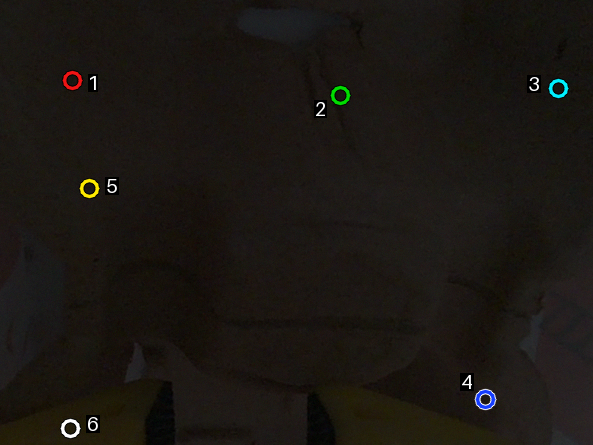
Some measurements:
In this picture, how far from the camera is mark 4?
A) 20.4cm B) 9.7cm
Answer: B)
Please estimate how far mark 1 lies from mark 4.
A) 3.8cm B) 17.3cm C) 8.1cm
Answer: C)
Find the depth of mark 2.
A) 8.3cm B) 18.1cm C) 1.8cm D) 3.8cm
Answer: A)
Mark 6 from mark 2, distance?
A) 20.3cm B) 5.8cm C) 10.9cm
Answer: B)
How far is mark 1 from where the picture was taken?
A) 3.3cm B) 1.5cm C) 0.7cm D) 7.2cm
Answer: D)
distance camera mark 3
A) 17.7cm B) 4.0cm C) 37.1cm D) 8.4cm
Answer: D)
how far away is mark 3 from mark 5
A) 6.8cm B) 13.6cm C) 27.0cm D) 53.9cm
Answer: A)
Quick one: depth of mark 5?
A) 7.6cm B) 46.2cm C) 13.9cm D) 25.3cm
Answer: A)
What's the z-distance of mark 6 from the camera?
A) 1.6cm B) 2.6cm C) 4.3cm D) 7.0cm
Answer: D)
